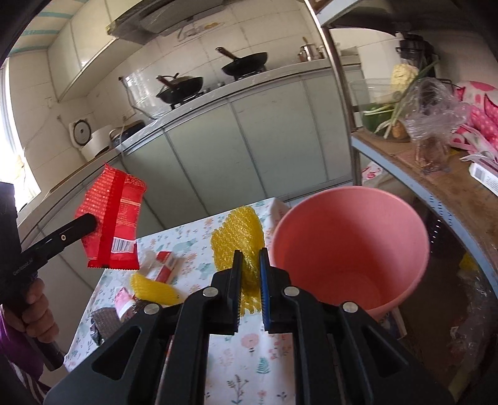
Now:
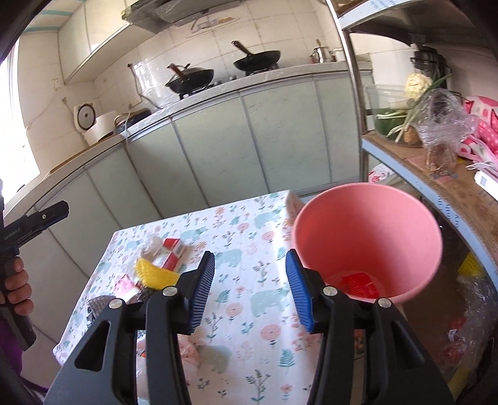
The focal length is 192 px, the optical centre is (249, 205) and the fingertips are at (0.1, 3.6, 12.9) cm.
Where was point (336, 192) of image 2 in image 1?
[319, 198]
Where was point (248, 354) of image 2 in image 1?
[229, 360]
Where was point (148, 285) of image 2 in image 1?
[141, 298]
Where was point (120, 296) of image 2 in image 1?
[119, 308]
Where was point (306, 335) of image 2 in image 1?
[282, 345]
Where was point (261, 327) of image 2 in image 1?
[242, 336]
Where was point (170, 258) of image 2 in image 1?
[162, 270]
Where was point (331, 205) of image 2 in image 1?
[314, 212]
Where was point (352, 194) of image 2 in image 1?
[335, 199]
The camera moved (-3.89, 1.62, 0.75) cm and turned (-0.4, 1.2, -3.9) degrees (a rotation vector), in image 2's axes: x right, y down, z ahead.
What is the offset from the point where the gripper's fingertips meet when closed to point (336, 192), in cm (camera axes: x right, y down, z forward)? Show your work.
Match in image 1: (319, 198)
Lens distortion: too large to triangulate
Depth by eye ~ 30.5 cm
Right of the camera ~ 14.9 cm
Down from the camera ~ -2.3 cm
Offset = (right, down, depth) - fingertips = (14.9, -2.3, 30.5) - (0.1, 3.6, 12.9) = (14.8, -5.9, 17.6) cm
Would the fingertips close on that exact spot? no
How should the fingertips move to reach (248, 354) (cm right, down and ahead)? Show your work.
Match in image 1: (229, 360)
Lens distortion: too large to triangulate
Depth by eye ~ 16.9 cm
Right of the camera ~ -0.1 cm
Down from the camera ~ 16.8 cm
Offset = (right, down, depth) - fingertips = (-0.1, 16.8, 16.9) - (0.1, 3.6, 12.9) = (-0.2, 13.2, 4.0) cm
Would the fingertips close on that exact spot? no
